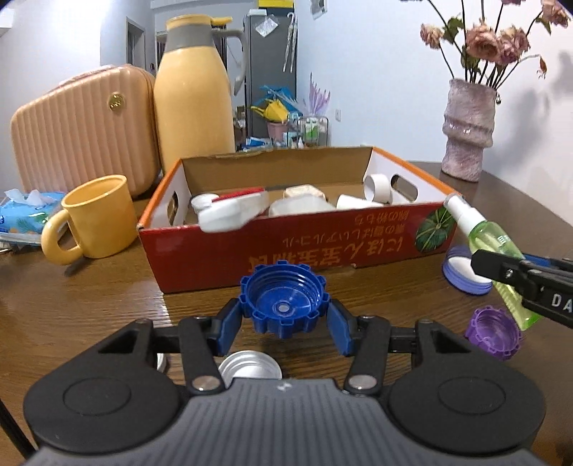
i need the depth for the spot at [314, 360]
0.177 m
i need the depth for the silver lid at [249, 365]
0.158 m
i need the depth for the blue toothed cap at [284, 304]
0.161 m
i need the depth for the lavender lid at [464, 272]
0.247 m
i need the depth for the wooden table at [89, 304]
0.211 m
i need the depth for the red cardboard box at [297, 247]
0.229 m
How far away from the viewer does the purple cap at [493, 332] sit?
0.171 m
